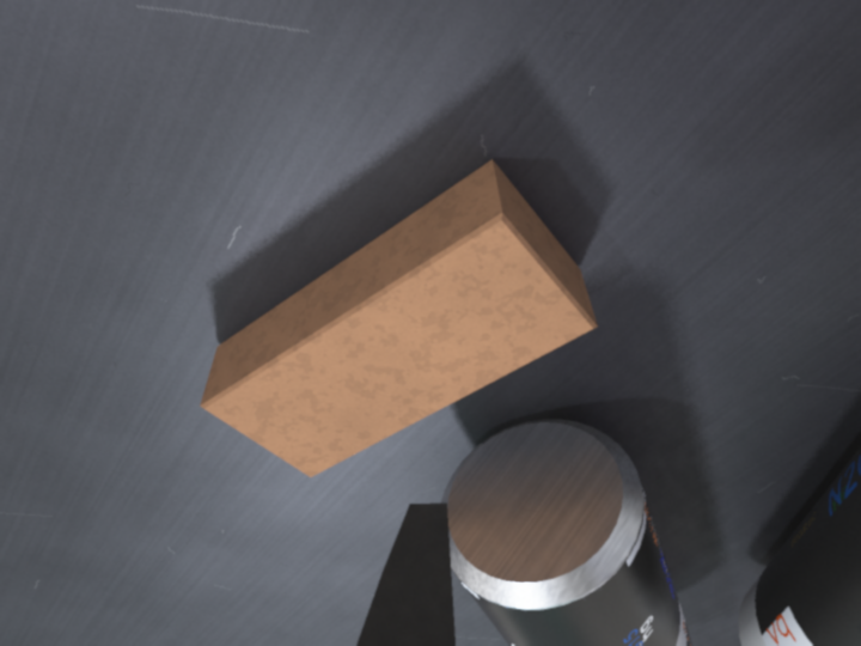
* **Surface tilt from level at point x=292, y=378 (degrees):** 0°
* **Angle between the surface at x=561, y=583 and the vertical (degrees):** 43°
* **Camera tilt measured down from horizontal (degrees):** 48°
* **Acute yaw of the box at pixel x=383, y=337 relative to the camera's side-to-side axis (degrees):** 38°
